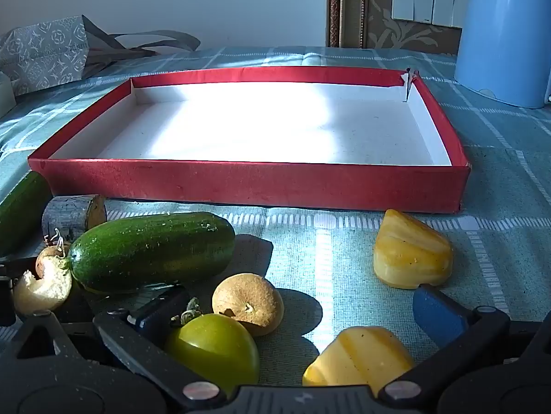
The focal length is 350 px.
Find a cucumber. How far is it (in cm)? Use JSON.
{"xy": [127, 254], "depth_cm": 13.2}
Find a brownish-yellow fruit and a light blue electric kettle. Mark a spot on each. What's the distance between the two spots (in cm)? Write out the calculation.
Brownish-yellow fruit: at (248, 298), depth ≈ 12.9 cm
Light blue electric kettle: at (508, 61), depth ≈ 36.5 cm
Difference in the image plane ≈ 37.0 cm
Depth difference = 36.5 − 12.9 = 23.6 cm
Straight-line distance = √(difference in the image plane² + depth difference²) = √(37.0² + 23.6²) = 43.9 cm
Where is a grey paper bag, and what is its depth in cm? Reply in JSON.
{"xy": [64, 50], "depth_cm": 44.7}
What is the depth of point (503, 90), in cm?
38.5
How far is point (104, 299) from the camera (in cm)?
13.4
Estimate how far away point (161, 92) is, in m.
0.350
